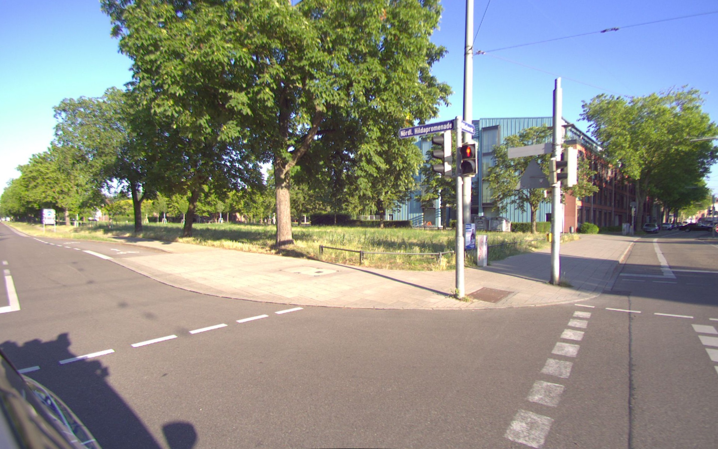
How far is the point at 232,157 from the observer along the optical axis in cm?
2089

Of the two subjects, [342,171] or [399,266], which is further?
[342,171]

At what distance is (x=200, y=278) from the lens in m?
8.76

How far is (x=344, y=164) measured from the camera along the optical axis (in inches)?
789

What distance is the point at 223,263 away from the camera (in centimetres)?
1133

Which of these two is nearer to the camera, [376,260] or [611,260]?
[376,260]

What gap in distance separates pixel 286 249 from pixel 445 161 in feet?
25.7

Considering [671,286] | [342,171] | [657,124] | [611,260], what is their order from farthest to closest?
1. [657,124]
2. [342,171]
3. [611,260]
4. [671,286]

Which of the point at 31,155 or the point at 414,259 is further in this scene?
the point at 31,155

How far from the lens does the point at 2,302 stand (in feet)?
22.1

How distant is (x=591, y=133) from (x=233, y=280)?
49.2m

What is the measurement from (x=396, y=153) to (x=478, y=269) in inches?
190

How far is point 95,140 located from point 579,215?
4955cm

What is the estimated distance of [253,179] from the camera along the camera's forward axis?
2082 cm

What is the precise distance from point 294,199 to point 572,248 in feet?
123

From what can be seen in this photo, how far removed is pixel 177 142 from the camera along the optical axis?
70.8 feet

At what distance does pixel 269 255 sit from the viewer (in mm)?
12887

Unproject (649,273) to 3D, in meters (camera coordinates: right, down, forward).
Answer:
(8.78, 1.44, 11.06)

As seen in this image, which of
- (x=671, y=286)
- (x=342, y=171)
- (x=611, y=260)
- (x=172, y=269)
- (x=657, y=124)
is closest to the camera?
(x=671, y=286)

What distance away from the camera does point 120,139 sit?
2517cm

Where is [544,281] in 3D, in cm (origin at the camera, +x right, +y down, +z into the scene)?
(457, 135, 895)

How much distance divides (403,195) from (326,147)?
27.0 meters

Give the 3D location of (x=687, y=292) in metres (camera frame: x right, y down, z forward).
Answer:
(7.04, 1.41, 7.86)
